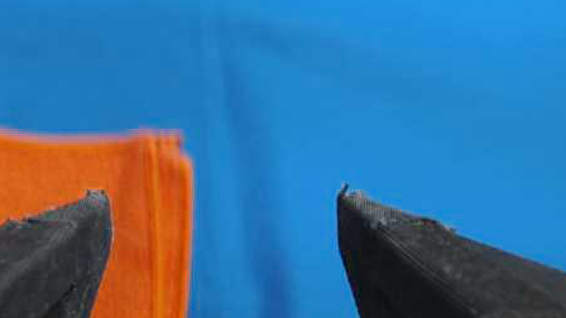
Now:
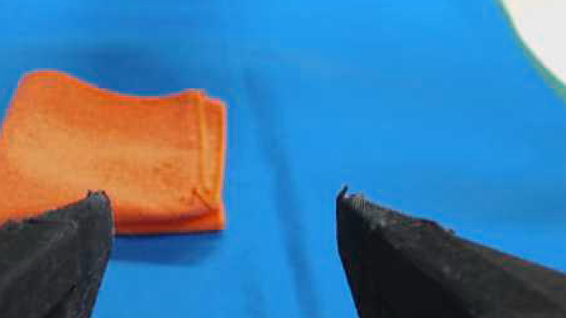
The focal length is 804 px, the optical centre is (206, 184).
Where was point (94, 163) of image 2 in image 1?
out of view
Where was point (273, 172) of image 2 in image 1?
[263, 286]
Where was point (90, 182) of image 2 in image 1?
out of view
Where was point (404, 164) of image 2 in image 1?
hidden
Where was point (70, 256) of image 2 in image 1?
on the gripper
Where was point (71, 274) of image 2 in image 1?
on the gripper
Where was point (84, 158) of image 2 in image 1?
out of view
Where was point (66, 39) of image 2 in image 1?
out of view
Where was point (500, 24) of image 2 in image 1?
out of view
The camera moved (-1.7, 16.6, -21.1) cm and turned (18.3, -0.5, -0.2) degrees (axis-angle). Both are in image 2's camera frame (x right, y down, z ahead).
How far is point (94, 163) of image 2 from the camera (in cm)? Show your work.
Same point in image 1: out of view, so can't triangulate
Depth ≈ 52.1 cm
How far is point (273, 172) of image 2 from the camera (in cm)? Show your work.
Same point in image 1: (263, 286)
Lens distortion: small
With the camera's turn undone = (263, 286) rotated by (-18.3, 0.5, 0.2) degrees = (275, 568)
Disparity in y = 568 - 172 = 396 px
Pixels from centre = 568 - 184 = 384 px
Depth = (focal length · move down - pixels from centre · move ahead) / disparity = (804 · 16.6 - 384 · (-21.1)) / 396 = (13346.4 - (-8102.4)) / 396 = 21448.8 / 396 = 54.2 cm
